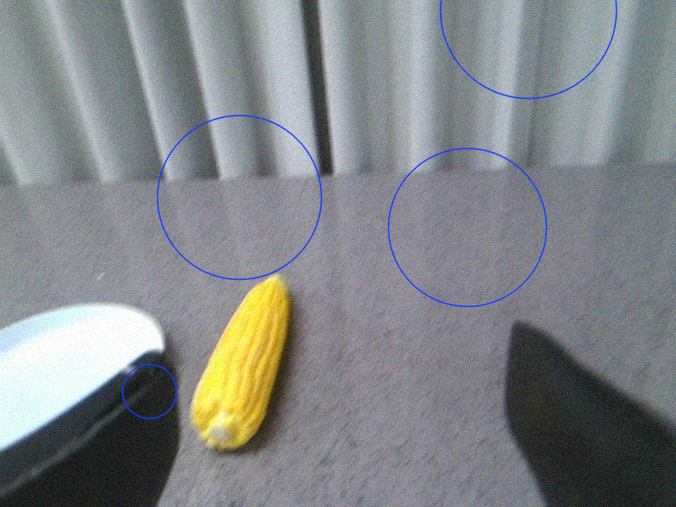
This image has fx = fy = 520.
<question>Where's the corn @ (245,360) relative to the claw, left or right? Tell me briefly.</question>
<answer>From what I can see, left.</answer>
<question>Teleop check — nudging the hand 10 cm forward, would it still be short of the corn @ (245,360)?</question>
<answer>Yes</answer>
